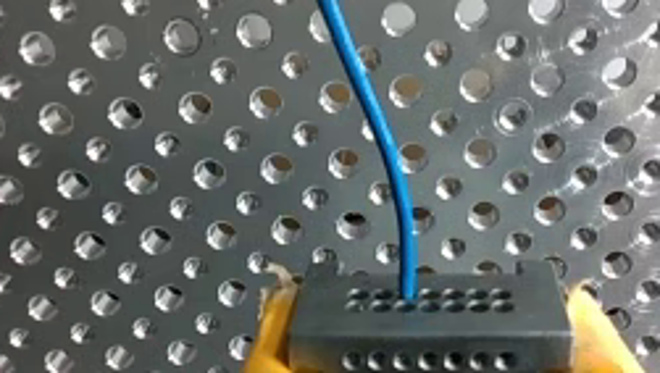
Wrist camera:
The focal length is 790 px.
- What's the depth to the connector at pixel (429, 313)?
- Approximately 0.116 m.
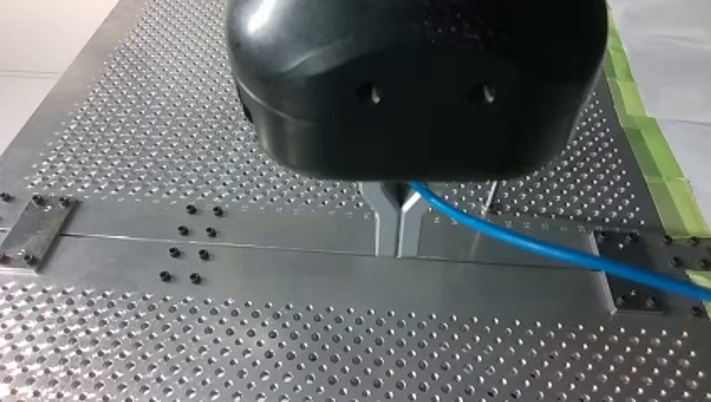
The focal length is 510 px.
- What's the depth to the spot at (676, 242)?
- Approximately 0.561 m.
